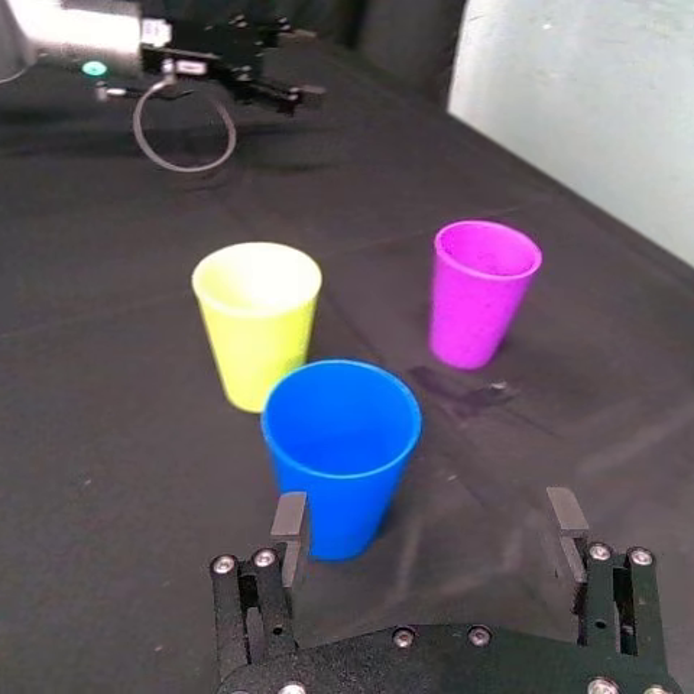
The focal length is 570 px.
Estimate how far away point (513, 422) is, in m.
0.354
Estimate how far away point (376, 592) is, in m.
0.264
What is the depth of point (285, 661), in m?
0.120
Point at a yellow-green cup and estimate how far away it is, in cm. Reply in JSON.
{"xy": [258, 289], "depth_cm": 32.3}
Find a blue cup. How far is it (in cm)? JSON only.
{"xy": [341, 420], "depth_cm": 27.7}
